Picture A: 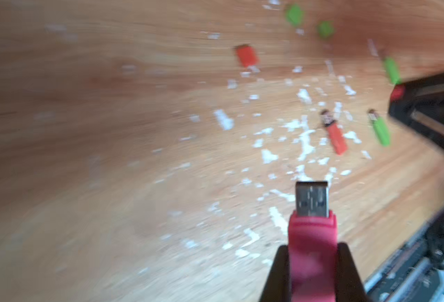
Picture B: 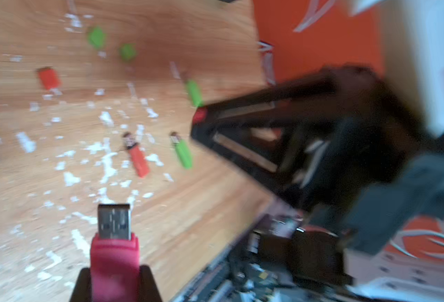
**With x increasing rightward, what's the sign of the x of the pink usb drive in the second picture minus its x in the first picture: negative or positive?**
negative

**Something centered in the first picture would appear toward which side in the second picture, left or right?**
left

